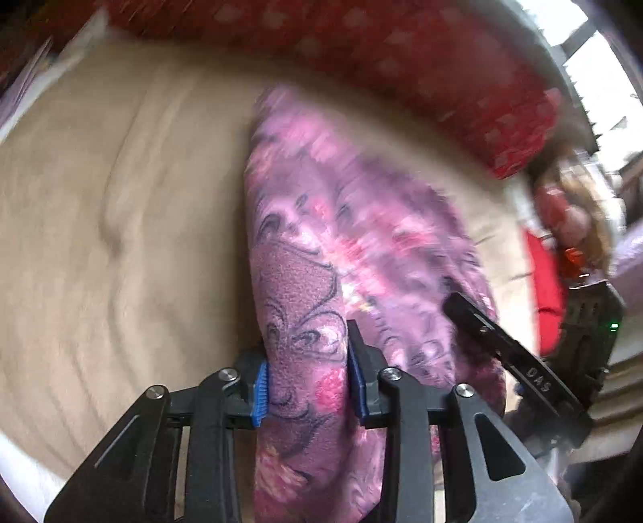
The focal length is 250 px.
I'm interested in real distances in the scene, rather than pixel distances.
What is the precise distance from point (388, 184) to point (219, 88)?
0.675 ft

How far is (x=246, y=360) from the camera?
0.088 m

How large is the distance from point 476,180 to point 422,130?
0.408ft

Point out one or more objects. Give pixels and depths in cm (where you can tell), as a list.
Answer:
- beige bed sheet (100, 241): 12.3 cm
- purple floral garment (342, 250)

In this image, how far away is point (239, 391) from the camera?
73 millimetres

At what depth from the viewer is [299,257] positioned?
9.9 centimetres

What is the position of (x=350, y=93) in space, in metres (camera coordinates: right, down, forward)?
(0.053, -0.230, 0.277)

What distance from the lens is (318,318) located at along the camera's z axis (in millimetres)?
92

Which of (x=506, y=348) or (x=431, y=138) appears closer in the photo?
(x=506, y=348)

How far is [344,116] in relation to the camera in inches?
9.77

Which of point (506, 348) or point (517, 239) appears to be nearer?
point (506, 348)

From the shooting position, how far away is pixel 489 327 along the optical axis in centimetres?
15.8

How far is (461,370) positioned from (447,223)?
132 mm

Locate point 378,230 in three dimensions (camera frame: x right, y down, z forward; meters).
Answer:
(0.047, -0.023, 0.169)

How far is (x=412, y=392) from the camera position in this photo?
0.220 feet

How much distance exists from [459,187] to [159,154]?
36.2cm

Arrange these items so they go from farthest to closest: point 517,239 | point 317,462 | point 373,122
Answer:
1. point 517,239
2. point 373,122
3. point 317,462

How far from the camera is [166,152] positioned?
0.539 ft
